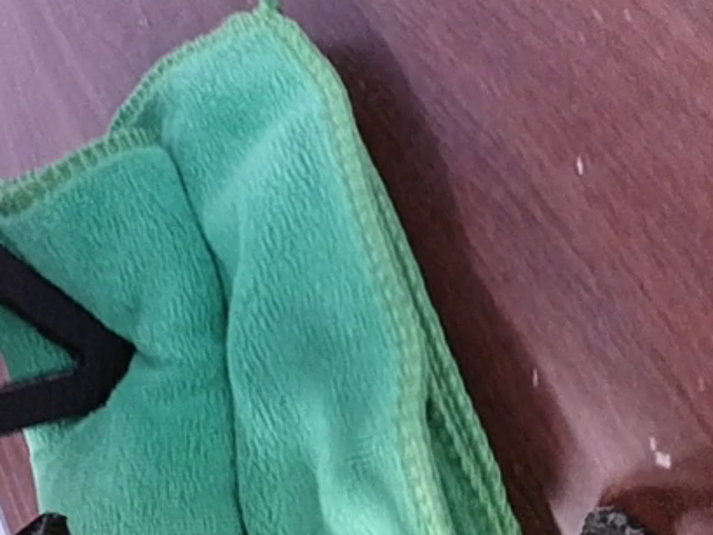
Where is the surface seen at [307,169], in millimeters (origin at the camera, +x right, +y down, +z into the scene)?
(-10, -20, 118)

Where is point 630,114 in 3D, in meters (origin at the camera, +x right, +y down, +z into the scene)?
(0.050, -0.027, 0.097)

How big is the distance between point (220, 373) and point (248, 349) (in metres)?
0.016

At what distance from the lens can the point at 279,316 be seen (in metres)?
0.120

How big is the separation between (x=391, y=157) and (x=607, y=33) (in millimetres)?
53

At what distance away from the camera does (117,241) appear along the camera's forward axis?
5.11 inches

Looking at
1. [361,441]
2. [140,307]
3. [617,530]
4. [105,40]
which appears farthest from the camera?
[105,40]

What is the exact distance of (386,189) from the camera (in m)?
0.128

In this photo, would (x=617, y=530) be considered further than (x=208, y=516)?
No

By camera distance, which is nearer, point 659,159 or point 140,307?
point 659,159

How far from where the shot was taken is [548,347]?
0.349 feet

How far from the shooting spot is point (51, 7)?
0.792 ft

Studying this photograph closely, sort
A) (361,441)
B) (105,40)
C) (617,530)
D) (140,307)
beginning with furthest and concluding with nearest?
(105,40) → (140,307) → (361,441) → (617,530)

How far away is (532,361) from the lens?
108 mm

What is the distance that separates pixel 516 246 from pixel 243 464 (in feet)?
0.243

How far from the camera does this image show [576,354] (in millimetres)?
103

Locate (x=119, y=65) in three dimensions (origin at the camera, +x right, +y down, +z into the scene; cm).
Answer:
(-8.7, -7.4, 19.7)

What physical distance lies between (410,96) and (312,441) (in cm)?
7.5

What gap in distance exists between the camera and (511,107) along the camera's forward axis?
0.110 m

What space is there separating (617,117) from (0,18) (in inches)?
13.84

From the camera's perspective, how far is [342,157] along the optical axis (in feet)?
0.378

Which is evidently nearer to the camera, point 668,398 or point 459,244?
point 668,398

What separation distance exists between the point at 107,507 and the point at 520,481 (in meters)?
0.087
